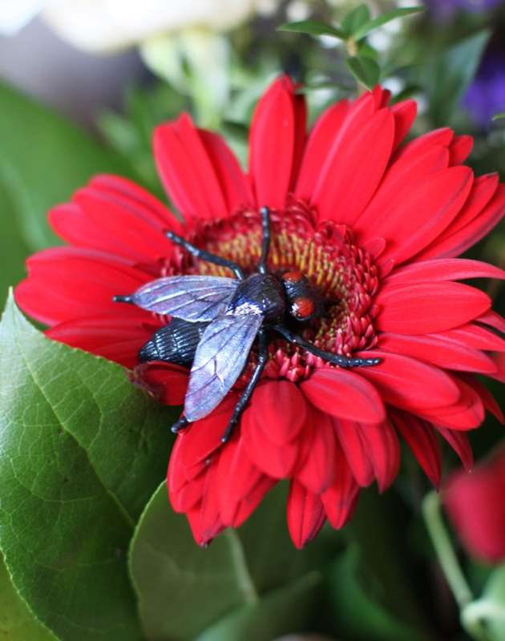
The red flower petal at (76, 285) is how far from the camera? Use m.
0.249 m

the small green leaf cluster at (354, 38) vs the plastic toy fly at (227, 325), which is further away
The small green leaf cluster

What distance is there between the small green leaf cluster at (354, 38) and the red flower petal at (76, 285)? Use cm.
8.6 cm

